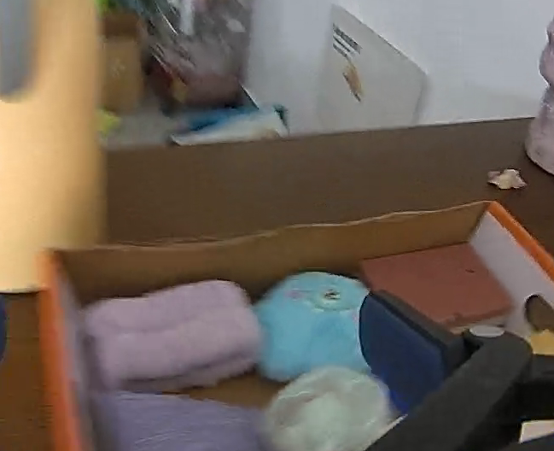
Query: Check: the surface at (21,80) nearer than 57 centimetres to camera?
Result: yes
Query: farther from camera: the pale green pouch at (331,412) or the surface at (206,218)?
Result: the surface at (206,218)
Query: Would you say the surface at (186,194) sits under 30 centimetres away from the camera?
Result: no
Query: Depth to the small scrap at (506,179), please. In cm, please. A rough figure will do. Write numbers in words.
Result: sixty-three centimetres
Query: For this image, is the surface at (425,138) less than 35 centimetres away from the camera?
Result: no
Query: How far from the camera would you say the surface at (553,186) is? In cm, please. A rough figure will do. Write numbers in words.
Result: sixty-five centimetres
